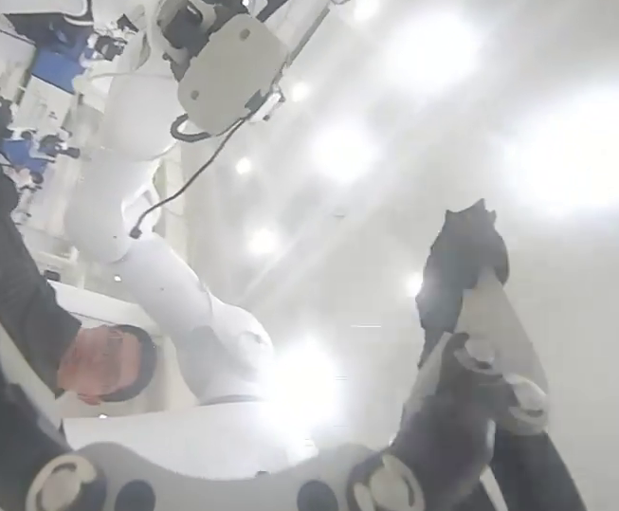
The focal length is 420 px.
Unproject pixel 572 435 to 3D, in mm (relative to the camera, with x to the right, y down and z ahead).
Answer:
(1808, 1230, 3637)

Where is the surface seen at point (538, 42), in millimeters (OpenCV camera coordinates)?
(2242, -2206, 4486)

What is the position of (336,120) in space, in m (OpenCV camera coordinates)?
(0.321, -1.909, 5.764)

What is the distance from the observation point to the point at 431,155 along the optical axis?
4855mm

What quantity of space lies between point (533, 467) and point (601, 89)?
4964mm

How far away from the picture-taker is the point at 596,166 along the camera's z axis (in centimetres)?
398.2

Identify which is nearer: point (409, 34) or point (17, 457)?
point (17, 457)

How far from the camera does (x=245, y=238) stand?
6.333m

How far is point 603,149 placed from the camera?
3988mm

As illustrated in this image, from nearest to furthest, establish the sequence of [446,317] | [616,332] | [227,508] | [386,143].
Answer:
[227,508], [446,317], [616,332], [386,143]

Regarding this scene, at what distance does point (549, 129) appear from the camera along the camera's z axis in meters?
4.260

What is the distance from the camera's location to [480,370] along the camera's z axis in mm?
83

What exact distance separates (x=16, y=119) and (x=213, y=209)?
10.734 ft

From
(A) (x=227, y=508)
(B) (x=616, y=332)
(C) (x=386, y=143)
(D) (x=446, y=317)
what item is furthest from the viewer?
(C) (x=386, y=143)

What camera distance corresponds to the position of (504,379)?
8.5cm

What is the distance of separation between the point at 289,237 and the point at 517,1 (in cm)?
370.7

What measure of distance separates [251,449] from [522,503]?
1.440 feet

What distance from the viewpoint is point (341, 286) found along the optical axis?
5166 millimetres

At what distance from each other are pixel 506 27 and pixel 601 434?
3844mm

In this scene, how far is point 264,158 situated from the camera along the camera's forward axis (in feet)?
21.107

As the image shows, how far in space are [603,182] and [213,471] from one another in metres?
4.362

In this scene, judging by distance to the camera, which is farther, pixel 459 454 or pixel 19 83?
pixel 19 83
